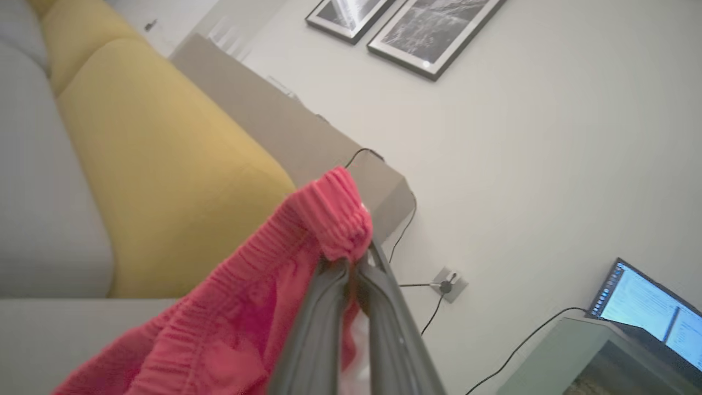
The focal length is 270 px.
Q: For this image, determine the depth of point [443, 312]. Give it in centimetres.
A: Maybe 83.7 centimetres.
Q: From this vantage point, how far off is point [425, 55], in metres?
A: It's roughly 1.221 metres from the lens.
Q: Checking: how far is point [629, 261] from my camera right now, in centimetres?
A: Point [629, 261] sits about 72.4 centimetres away.
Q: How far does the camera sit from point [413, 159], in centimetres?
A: It's about 105.8 centimetres away.
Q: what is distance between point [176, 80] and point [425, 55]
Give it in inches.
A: Roughly 39.8 inches in a straight line.
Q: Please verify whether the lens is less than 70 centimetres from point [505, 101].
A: No
